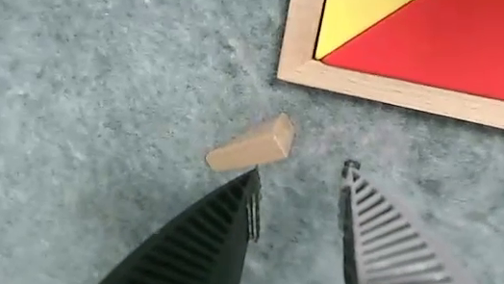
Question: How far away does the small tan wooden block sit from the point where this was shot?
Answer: Looks like 6 inches.

